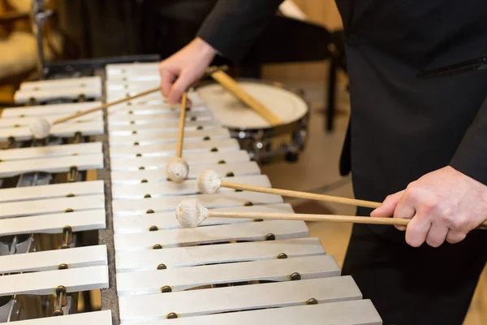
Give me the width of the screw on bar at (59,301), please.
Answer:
Approx. 0.01 m.
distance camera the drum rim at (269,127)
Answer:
Approx. 1.98 m.
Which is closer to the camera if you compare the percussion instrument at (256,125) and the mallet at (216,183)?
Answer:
The mallet.
